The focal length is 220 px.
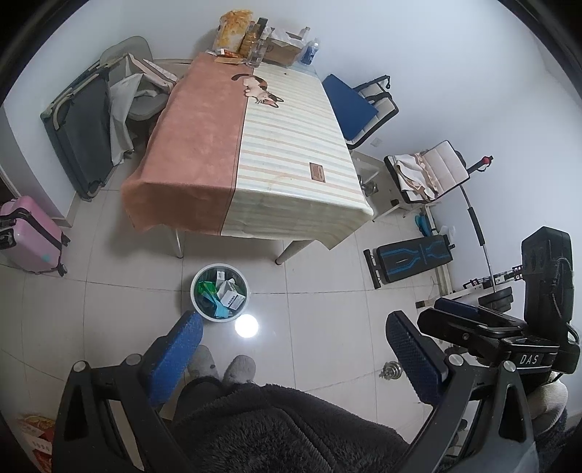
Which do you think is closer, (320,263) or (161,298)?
(161,298)

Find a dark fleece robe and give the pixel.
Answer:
(276, 429)

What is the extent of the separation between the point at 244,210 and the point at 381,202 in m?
1.718

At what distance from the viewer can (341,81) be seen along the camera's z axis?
121.5 cm

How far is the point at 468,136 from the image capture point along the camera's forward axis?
63.38 inches

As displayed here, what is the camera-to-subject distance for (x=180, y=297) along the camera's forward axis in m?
1.032

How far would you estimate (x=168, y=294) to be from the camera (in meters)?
1.009

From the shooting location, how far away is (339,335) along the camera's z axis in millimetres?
1316

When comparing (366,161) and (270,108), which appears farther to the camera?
(366,161)

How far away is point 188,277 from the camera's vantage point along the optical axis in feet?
3.568

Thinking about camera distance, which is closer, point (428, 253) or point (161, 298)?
point (161, 298)

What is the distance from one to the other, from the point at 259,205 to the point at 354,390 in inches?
50.86

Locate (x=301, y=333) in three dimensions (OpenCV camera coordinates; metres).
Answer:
(0.031, 0.496, 1.223)

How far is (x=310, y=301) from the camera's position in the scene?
4.356ft

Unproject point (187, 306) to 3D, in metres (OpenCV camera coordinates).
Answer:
(-0.562, 0.301, 1.031)

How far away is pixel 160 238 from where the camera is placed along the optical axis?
42.98 inches

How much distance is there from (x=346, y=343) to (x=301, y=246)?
727 millimetres

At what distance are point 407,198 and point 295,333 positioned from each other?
1256mm
